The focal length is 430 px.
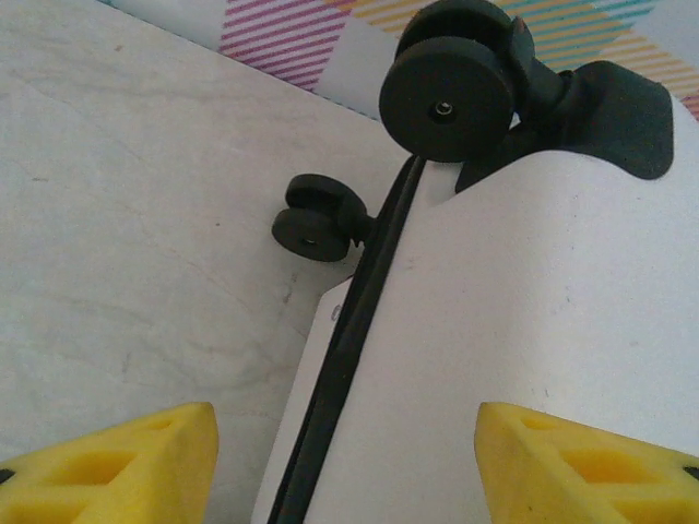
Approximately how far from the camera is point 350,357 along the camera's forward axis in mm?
200

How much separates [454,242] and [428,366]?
0.05m

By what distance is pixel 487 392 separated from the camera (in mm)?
126

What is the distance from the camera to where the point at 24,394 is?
246 mm

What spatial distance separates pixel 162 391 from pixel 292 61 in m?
0.28

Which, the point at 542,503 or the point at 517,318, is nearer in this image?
the point at 542,503

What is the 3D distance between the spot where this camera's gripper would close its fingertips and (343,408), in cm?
10.3

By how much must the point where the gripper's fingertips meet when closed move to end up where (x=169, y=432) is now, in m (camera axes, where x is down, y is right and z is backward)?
(-0.006, -0.031, 0.019)

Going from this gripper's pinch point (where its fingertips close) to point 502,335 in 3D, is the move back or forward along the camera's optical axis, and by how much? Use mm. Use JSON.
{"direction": "forward", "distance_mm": 38}

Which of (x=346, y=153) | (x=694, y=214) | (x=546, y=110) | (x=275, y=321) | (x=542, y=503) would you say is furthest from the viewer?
(x=346, y=153)

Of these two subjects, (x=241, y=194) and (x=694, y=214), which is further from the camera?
(x=241, y=194)

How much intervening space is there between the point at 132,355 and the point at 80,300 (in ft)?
0.16

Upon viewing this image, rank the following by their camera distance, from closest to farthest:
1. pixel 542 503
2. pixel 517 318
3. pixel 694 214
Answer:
pixel 542 503 < pixel 517 318 < pixel 694 214

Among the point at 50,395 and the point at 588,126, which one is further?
the point at 50,395

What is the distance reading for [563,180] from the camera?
0.14 m

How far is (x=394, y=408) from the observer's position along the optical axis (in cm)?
16.0

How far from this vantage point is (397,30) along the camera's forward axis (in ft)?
1.05

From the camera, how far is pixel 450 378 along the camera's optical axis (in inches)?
5.59

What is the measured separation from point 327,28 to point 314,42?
0.02m

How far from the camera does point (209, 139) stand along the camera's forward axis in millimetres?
332

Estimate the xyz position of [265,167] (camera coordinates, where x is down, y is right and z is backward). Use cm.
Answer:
(-7.7, -6.2, -34.4)

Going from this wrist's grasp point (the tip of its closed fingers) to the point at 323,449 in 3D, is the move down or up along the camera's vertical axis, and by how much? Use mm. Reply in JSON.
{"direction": "down", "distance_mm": 47}

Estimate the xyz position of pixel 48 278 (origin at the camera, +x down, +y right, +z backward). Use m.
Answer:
(0.010, -0.184, -0.266)

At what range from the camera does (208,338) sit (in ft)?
0.96

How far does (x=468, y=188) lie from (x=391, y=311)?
0.205ft

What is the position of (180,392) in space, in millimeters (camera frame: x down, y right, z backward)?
(84, -105, -276)
